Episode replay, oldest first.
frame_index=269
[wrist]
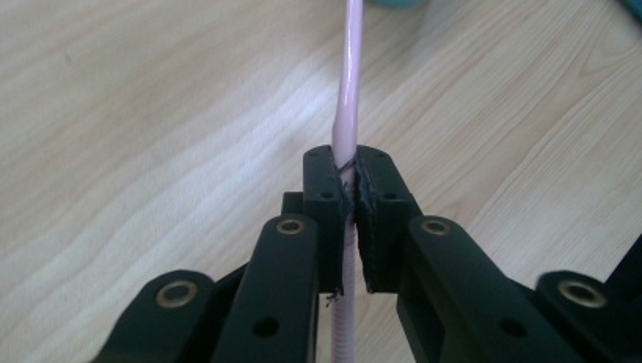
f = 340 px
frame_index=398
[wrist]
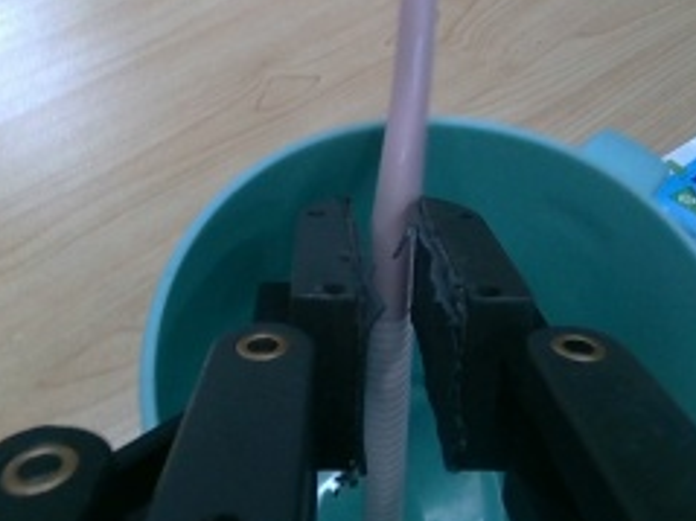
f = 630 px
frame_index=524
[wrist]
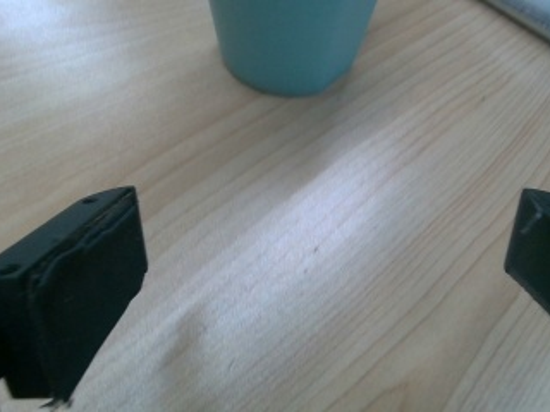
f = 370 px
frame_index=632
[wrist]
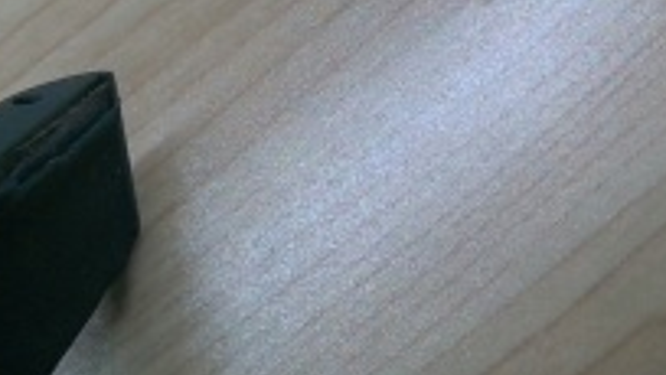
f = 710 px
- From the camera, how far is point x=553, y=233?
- 9.5 cm
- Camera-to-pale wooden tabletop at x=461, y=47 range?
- 10.4 cm
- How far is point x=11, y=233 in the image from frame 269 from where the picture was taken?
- 16.8 cm
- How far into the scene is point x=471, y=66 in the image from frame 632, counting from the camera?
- 10.3 cm
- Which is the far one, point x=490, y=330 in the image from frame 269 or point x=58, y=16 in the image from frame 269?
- point x=58, y=16 in the image from frame 269
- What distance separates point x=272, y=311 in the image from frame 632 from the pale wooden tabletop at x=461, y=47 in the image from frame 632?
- 4.6 cm
